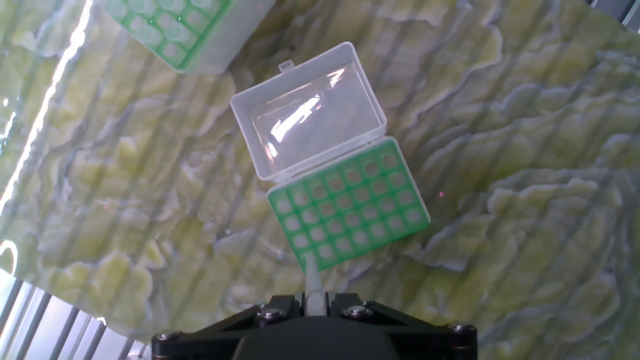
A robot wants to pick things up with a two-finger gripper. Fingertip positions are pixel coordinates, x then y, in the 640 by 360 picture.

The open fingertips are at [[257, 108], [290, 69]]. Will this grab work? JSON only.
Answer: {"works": false, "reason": "too_narrow"}

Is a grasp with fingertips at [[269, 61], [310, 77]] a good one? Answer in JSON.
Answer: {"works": false, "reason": "off_balance"}

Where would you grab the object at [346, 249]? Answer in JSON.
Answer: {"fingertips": [[237, 142], [269, 140]]}

